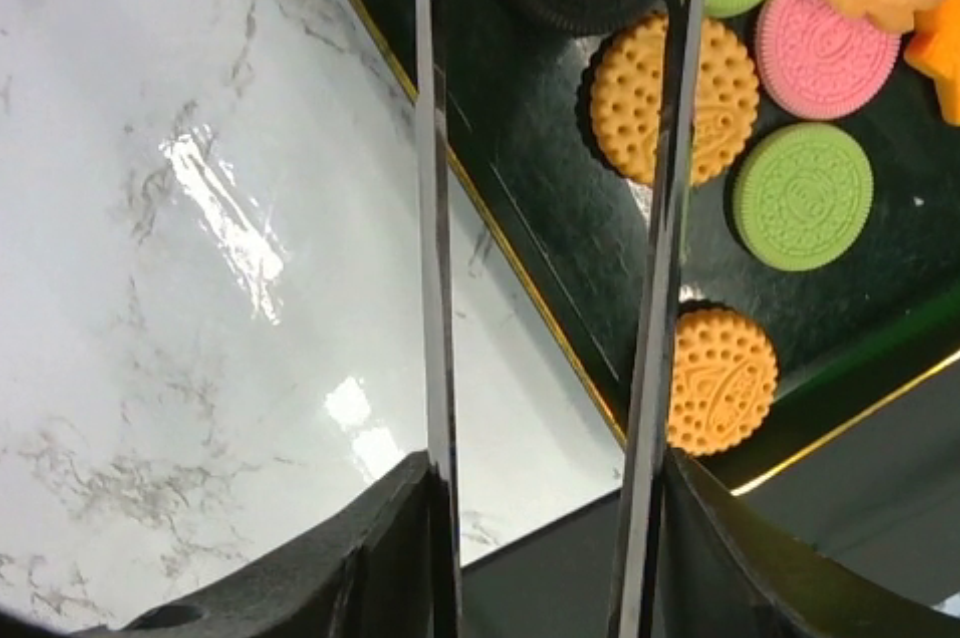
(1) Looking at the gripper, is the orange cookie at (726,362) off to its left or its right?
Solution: It's right for the orange cookie at (726,362).
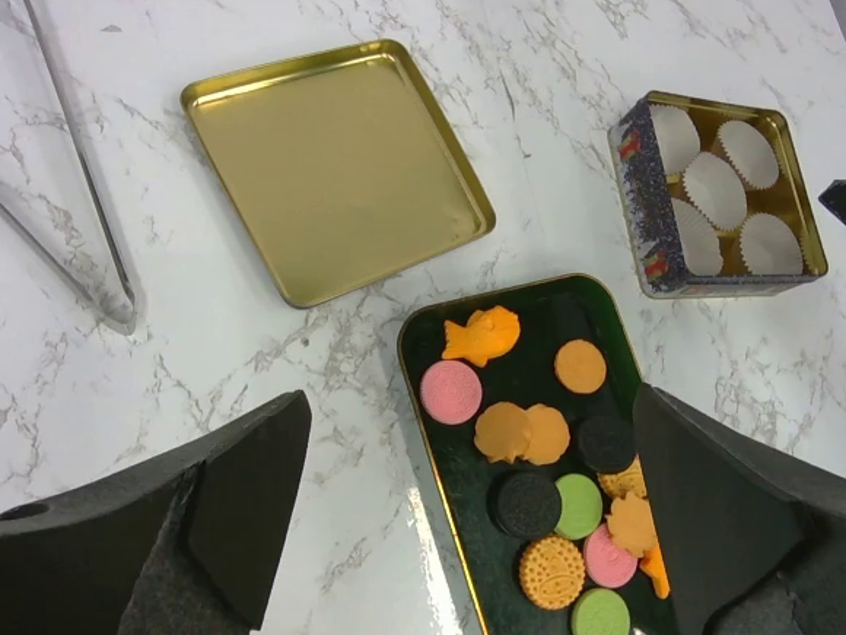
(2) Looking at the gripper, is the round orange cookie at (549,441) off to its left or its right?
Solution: It's right for the round orange cookie at (549,441).
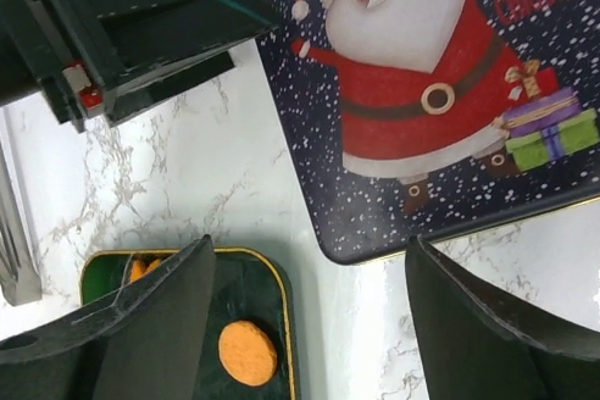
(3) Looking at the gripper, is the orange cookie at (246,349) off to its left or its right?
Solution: It's left for the orange cookie at (246,349).
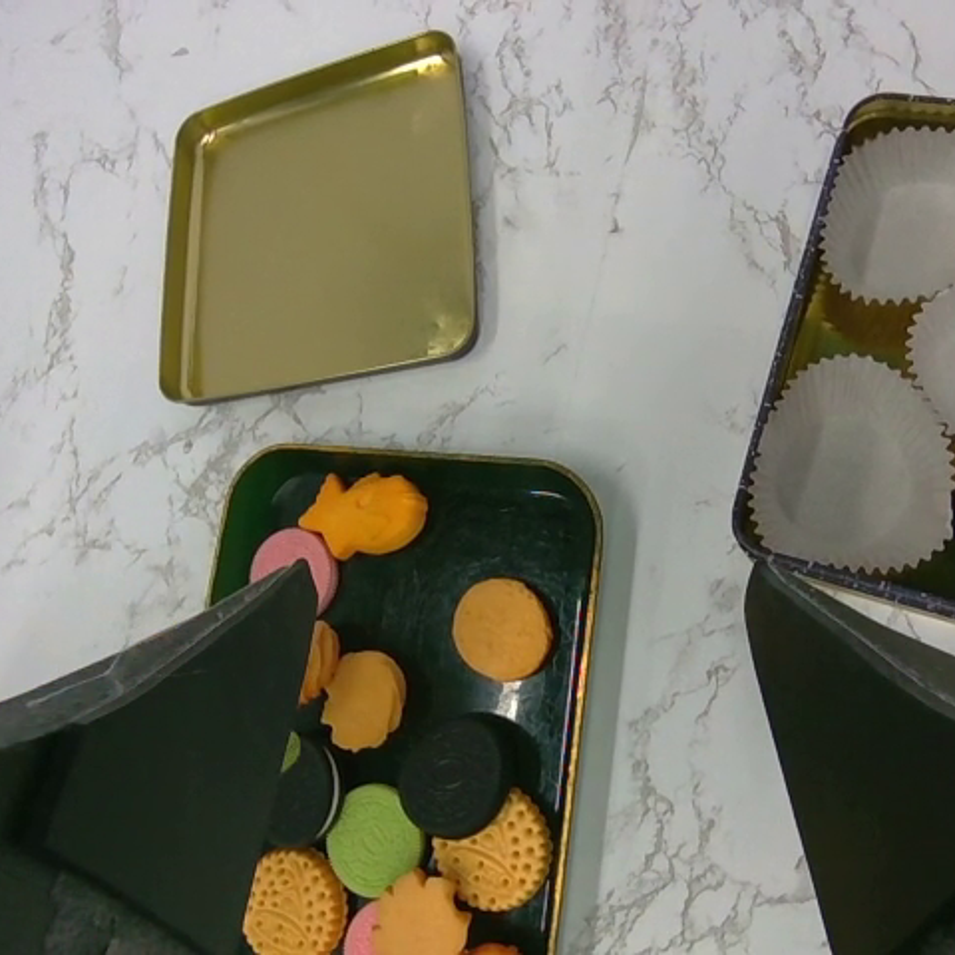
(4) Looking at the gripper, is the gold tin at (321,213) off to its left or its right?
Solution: It's left for the gold tin at (321,213).
